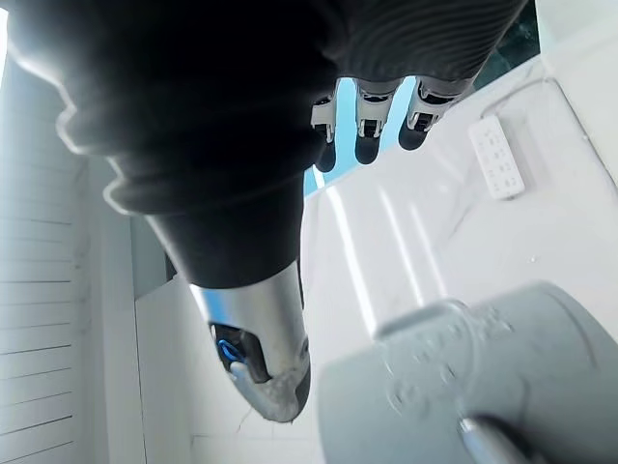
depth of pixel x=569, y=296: 10.5 centimeters
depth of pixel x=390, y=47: 8.8 centimeters
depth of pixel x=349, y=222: 86.7 centimeters
